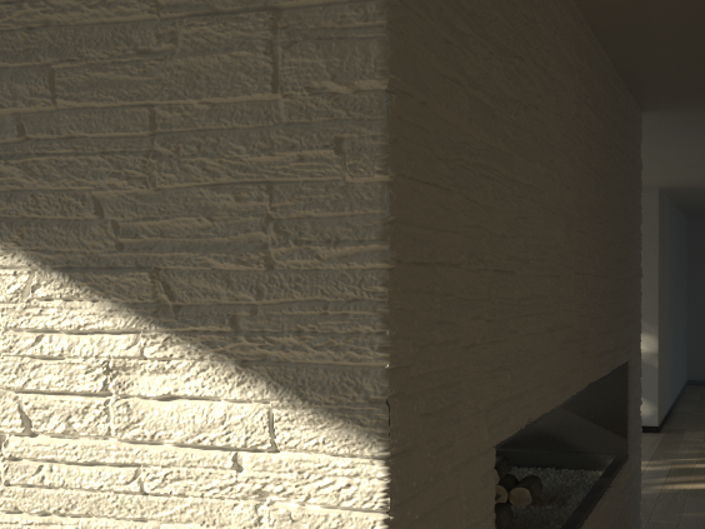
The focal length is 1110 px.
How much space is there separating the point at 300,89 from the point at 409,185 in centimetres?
20

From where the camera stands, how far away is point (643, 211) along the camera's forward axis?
349 inches

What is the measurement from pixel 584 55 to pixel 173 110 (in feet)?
6.23

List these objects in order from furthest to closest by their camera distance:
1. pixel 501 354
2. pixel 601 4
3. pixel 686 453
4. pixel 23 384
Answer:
pixel 686 453 → pixel 601 4 → pixel 501 354 → pixel 23 384

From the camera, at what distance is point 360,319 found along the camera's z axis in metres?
1.49

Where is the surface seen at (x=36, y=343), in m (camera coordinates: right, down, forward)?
(-0.47, 0.12, 1.66)

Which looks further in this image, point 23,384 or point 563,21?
point 563,21

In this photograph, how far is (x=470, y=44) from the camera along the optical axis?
6.30ft

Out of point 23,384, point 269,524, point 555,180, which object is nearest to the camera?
point 269,524

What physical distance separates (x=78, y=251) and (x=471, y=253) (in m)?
0.67

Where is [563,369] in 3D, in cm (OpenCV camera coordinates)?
(54, 27, 283)

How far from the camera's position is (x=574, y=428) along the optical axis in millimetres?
4574

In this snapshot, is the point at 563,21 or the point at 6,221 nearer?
the point at 6,221

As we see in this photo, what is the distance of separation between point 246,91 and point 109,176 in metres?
0.24

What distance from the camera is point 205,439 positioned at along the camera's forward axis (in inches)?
61.4

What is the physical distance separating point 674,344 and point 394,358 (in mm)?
9790

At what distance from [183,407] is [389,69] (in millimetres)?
553

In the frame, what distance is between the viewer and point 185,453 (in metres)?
1.57

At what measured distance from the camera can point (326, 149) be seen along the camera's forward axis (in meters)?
1.50

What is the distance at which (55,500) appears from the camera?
1.64 meters

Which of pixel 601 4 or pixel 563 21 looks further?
pixel 601 4

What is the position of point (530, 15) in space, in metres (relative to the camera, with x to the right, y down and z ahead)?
(0.39, -0.54, 2.44)

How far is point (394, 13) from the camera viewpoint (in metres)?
1.49
